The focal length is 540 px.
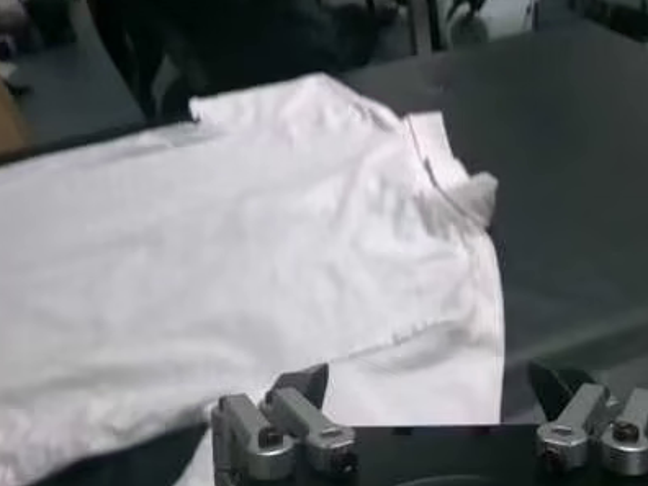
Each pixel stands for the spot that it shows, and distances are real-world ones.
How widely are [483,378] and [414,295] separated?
7.7 cm

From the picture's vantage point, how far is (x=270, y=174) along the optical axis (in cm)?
50.3

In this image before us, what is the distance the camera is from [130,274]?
427 millimetres

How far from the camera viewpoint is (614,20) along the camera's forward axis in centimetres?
186.4

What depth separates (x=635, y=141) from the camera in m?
0.417

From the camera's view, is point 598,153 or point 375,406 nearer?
point 375,406

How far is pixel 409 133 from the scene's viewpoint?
507mm

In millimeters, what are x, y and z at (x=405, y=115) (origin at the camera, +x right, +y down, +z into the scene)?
(83, -130, 544)

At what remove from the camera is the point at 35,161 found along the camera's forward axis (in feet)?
2.074

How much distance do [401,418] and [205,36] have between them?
1.022 meters

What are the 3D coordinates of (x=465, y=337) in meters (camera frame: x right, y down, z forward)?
(0.082, 0.055, 0.302)

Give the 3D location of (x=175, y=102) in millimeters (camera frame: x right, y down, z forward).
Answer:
(-461, -446, 1794)

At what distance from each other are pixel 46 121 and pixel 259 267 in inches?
127.92

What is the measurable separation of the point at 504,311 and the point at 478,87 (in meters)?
0.330

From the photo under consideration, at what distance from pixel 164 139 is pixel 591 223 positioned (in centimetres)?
44.9

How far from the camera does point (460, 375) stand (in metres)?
0.282

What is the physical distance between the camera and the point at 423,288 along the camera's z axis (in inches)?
13.44

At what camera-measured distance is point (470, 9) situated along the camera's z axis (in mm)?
1856

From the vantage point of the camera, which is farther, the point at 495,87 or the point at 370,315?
the point at 495,87

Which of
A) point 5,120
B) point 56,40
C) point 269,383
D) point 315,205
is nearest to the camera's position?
point 269,383

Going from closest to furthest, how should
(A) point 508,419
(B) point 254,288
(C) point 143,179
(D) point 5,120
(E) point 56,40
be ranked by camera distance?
(A) point 508,419, (B) point 254,288, (C) point 143,179, (D) point 5,120, (E) point 56,40

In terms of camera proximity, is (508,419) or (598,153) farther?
(598,153)

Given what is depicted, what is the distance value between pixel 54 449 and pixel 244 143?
1.102 ft
